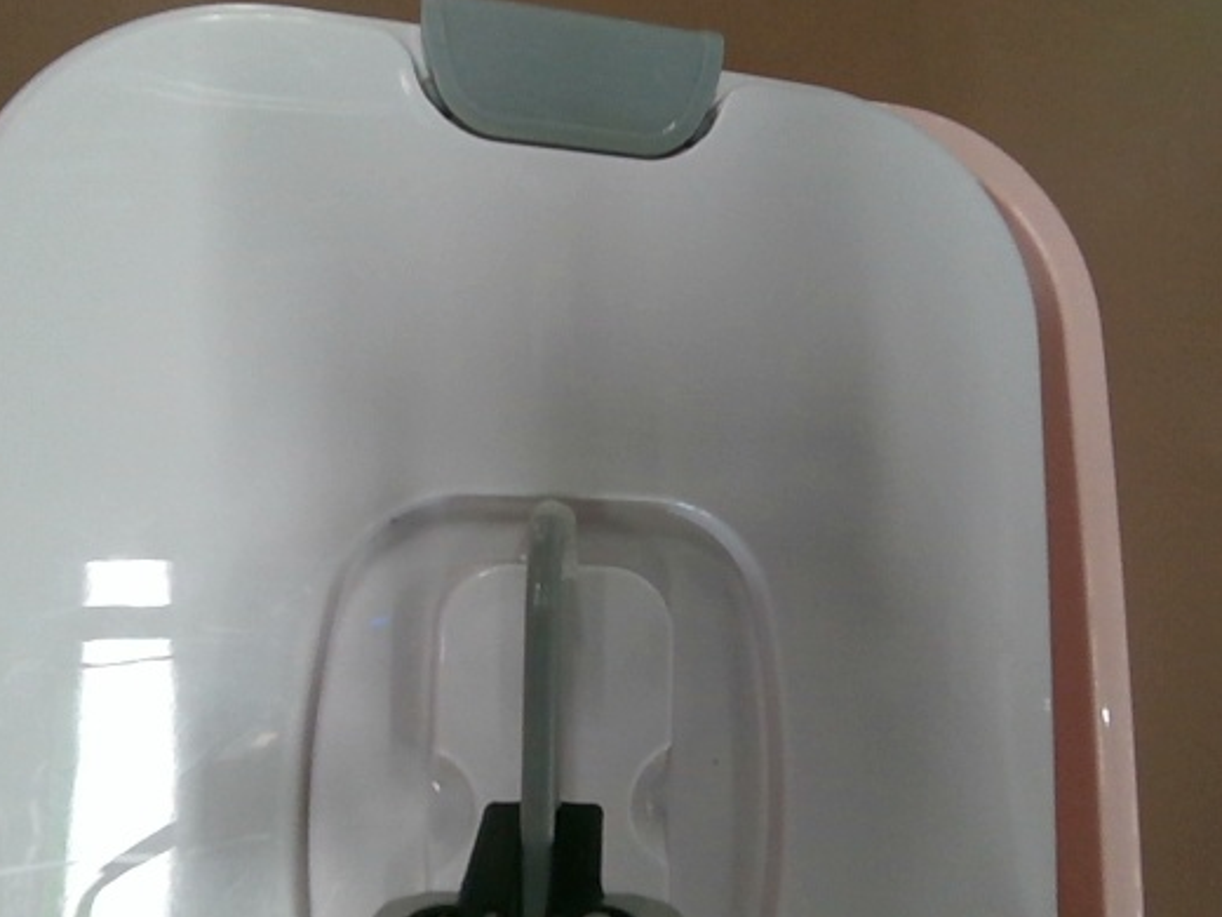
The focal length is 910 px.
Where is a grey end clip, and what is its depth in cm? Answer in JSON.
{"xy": [534, 76], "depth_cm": 20.2}
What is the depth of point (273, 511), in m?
0.198
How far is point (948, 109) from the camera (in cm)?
40.7
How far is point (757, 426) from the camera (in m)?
0.219
